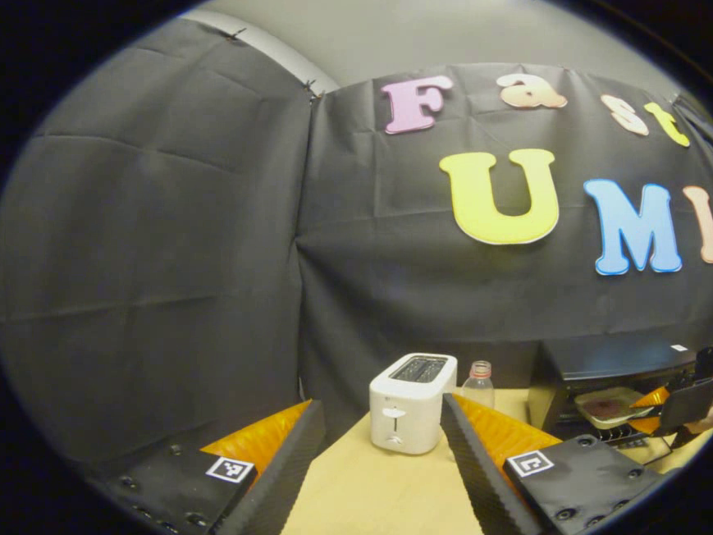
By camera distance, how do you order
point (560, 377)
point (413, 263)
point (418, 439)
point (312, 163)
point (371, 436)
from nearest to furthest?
point (560, 377), point (418, 439), point (371, 436), point (413, 263), point (312, 163)

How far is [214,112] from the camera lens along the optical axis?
25.02 inches

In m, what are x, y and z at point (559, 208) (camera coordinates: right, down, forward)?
(0.550, -0.199, 0.547)

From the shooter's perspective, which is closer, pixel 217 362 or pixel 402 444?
pixel 402 444

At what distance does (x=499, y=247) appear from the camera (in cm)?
62.1

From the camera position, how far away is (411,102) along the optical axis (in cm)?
85.9

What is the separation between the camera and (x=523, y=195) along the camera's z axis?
1.997 ft

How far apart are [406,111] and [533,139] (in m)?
0.51

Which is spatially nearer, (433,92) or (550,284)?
(550,284)

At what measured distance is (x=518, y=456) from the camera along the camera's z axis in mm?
55

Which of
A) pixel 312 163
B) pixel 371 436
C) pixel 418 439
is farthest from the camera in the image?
pixel 312 163

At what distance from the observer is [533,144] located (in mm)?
600

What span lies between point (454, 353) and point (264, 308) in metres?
0.57

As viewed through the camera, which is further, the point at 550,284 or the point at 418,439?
the point at 550,284

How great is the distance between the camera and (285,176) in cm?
88.7

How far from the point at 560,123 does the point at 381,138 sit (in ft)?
2.20

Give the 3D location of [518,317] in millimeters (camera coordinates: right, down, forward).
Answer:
(424, 146, 585)

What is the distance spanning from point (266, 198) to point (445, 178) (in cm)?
57.2

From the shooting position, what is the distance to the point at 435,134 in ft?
2.55

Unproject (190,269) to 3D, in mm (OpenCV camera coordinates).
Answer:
(-420, -1, 570)

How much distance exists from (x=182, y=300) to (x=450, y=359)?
0.65 m

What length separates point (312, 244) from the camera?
0.87 meters

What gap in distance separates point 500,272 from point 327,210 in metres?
0.59
